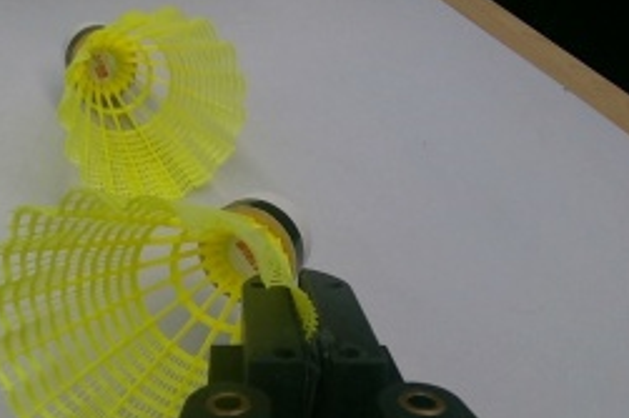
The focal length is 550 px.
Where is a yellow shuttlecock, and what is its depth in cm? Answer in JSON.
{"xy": [151, 113], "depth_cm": 20.9}
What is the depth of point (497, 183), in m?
0.246
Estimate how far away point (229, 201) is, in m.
0.204
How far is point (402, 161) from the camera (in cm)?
24.1
